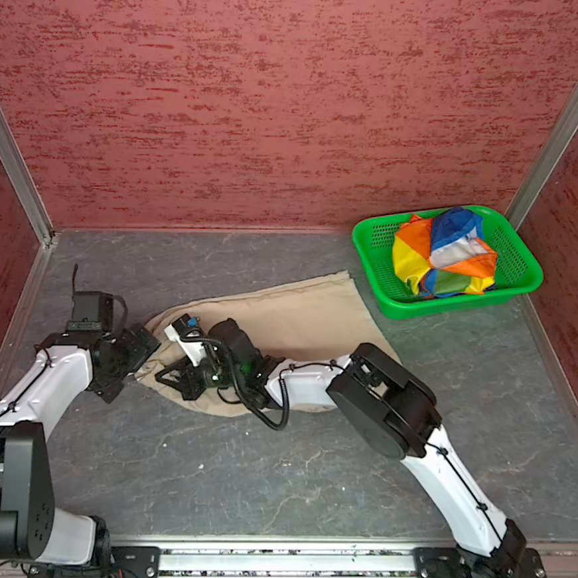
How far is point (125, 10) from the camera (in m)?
0.851
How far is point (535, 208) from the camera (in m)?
1.166
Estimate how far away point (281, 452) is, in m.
0.881
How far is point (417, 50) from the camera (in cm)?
90.7
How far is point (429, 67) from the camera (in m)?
0.933
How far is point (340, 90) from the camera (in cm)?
96.8
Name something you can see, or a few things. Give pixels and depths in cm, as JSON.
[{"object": "green plastic basket", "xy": [459, 260], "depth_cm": 98.2}, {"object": "multicolour shorts", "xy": [448, 253], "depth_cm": 101.5}]
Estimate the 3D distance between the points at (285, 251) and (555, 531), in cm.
76.6
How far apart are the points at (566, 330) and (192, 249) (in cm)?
86.9
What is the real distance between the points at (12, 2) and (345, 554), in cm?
110.2
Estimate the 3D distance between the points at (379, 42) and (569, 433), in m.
0.828
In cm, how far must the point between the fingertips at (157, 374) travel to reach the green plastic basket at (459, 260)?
65.0
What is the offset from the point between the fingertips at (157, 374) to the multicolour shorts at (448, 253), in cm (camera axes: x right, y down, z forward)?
59.9, -24.0, 7.7
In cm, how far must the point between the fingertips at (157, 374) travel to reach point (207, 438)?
15.6
